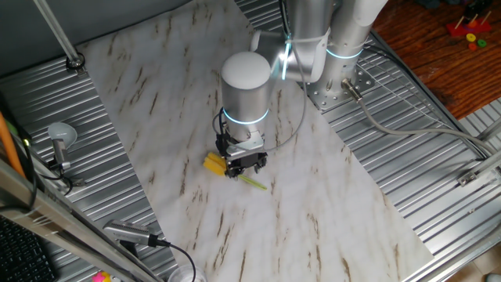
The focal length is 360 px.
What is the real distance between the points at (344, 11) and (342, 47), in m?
0.118
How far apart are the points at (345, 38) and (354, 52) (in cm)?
6.6
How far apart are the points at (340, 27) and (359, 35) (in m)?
0.058
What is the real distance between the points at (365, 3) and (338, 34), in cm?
14.4
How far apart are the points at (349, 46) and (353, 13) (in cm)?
12.1
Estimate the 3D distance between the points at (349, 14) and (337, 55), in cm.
15.2
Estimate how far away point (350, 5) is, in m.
0.921
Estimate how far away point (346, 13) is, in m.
0.954
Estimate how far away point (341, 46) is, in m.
1.045
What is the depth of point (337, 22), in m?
0.995
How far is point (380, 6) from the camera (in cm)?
93.1
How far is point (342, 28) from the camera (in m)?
0.994
